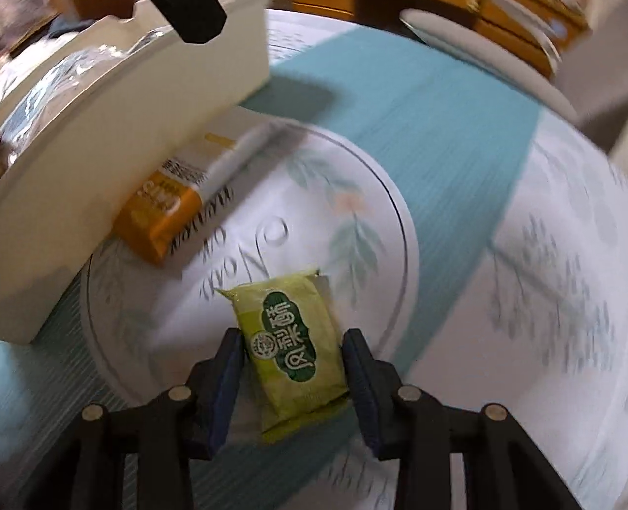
the spot at pixel (349, 494) camera range - 10 cm
direct distance the bin at (46, 234)–the spot at pixel (349, 494) - 20 cm
estimated 3D distance, the yellow-green snack packet at (297, 352) to the round floral plate at (391, 234) - 8 cm
sensor-to-round floral plate at (391, 234) distance - 16 cm
spatial distance the spot at pixel (265, 87) to the spot at pixel (329, 421) - 25 cm
nearer to lens (the bin at (46, 234) / the spot at pixel (265, 87)) - The bin at (46, 234)
